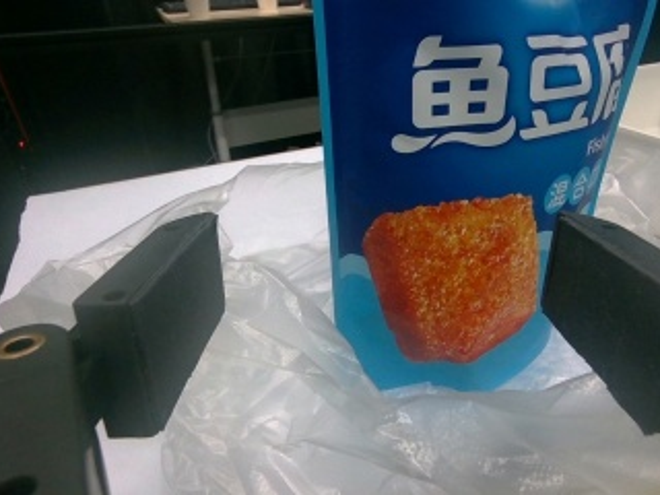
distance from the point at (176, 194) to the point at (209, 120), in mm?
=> 1431
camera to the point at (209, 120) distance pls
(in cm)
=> 175.6
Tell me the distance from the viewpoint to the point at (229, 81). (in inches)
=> 67.8
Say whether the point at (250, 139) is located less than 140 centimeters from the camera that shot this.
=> no
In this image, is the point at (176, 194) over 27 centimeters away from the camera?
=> yes
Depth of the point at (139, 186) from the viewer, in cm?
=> 45.4
